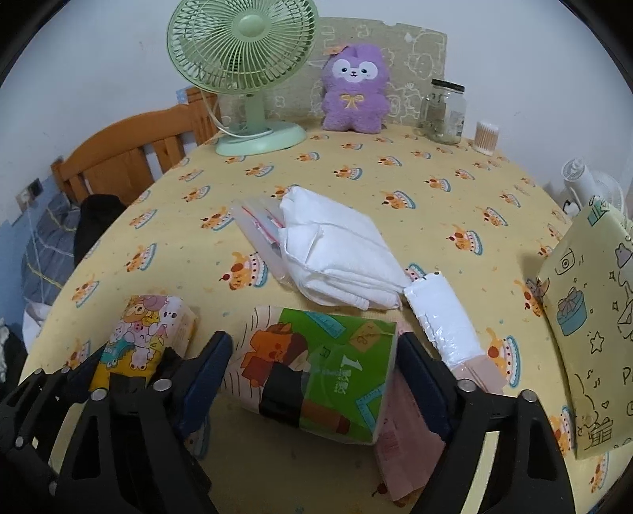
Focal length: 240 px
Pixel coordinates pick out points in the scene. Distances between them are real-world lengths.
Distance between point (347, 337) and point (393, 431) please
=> 5 centimetres
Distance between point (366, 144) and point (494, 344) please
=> 36 centimetres
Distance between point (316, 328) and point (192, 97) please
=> 64 centimetres
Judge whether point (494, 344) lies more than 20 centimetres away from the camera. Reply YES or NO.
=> NO
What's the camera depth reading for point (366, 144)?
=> 37 centimetres
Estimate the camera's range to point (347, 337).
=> 10 centimetres
